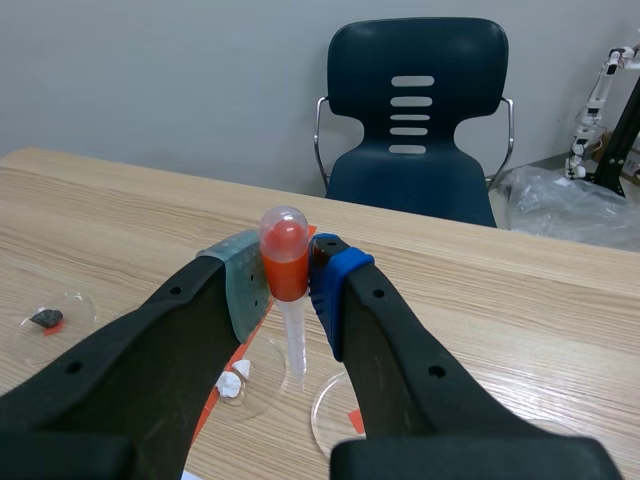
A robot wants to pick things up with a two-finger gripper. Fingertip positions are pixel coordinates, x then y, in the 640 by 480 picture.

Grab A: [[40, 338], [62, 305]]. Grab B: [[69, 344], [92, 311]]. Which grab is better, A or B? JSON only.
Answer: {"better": "A", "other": "misses"}

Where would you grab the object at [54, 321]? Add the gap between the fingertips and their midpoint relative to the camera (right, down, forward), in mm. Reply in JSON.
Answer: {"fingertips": [[40, 336], [57, 307]], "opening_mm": 40, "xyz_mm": [-326, 98, 454]}

